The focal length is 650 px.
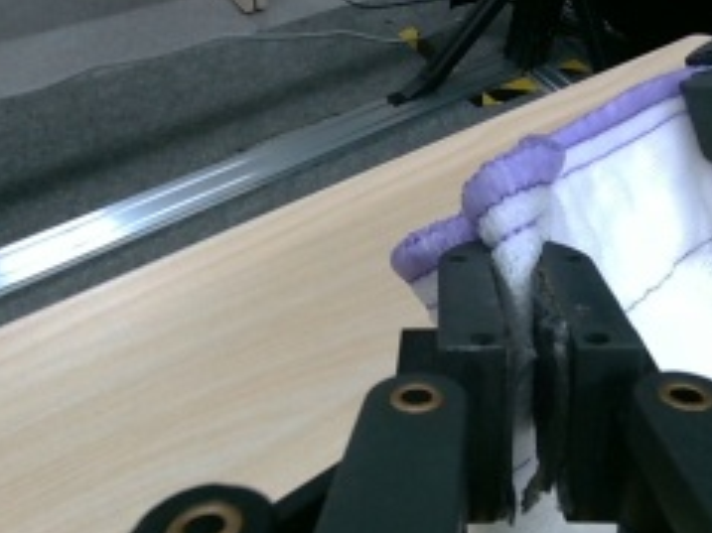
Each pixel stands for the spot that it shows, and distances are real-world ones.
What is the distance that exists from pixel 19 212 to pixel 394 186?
986 mm

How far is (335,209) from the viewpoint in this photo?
371 mm

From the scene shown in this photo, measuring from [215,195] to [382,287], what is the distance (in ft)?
2.95

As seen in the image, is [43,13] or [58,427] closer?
[58,427]

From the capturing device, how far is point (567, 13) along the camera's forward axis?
1345mm

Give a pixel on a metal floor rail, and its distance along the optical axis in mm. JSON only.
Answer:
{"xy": [96, 239], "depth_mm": 1125}

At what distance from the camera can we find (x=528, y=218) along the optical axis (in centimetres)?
10.3

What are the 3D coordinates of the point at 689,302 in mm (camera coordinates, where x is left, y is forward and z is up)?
(-79, 142, -9)

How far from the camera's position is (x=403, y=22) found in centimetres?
154.2

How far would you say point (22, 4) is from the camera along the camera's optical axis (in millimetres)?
1540

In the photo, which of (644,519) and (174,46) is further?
(174,46)

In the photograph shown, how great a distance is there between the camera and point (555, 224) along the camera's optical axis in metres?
0.12

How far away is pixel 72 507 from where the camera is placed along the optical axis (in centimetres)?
27.5

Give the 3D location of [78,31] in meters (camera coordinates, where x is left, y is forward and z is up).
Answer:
(0.590, 1.486, 0.513)

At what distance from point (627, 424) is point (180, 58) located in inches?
59.18

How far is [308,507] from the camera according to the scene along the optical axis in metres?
0.07

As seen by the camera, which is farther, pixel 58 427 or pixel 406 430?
pixel 58 427

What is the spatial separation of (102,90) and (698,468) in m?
1.47
